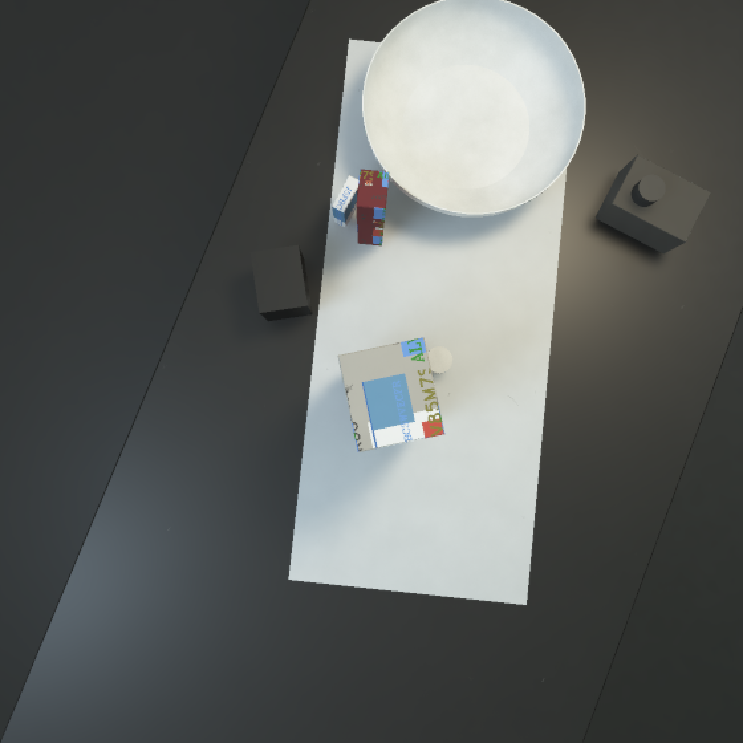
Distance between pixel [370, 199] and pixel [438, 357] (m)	0.170 metres
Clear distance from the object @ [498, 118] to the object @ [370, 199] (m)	0.016 metres
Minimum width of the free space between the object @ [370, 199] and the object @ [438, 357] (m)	0.111 metres
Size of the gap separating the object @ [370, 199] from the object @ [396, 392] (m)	0.111 metres
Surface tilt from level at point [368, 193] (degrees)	0 deg
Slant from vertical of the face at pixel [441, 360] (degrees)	90 deg
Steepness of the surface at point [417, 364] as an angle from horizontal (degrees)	0 deg
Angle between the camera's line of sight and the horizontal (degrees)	87 deg
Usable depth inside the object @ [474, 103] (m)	0.049 metres
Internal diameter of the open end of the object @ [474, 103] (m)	0.199 metres
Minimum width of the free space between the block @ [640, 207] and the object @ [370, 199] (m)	0.206 metres
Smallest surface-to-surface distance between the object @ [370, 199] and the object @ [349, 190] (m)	0.006 metres
